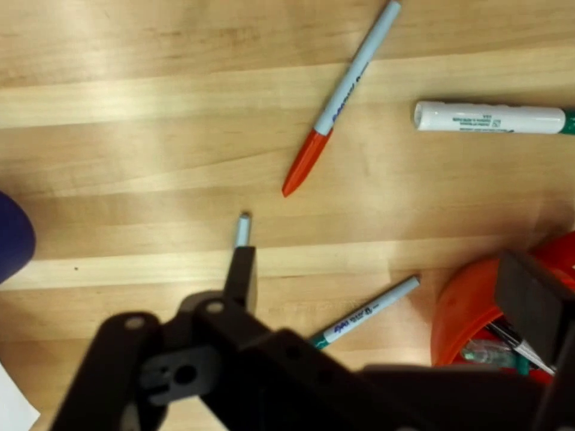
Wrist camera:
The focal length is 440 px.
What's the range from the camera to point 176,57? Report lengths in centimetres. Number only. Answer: 28.5
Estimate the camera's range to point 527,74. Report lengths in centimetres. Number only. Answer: 27.9
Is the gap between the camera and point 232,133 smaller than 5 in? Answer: No.
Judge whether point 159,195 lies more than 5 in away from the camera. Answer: Yes.
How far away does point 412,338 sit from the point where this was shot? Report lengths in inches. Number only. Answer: 14.7
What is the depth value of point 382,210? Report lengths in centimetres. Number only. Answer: 32.3
